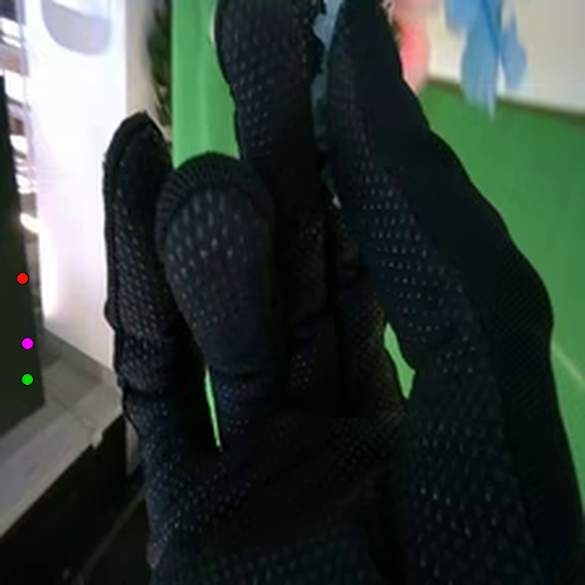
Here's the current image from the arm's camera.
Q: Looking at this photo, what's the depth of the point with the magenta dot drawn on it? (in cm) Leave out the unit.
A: 53.7
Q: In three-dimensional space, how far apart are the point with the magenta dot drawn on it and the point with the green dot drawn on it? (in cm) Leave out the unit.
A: 4.2
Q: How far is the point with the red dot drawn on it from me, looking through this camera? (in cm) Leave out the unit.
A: 51.4
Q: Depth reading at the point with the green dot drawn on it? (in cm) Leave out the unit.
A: 54.7
